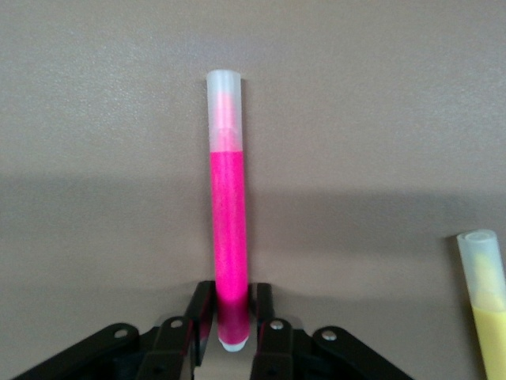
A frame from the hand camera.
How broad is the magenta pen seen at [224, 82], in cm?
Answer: 1.5 centimetres
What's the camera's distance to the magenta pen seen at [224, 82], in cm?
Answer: 13.3 centimetres
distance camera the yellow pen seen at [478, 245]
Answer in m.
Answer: 0.141 metres
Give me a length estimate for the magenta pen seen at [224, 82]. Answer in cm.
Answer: 13.1 centimetres
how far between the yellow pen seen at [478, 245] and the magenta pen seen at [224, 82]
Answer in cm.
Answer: 13.8 centimetres
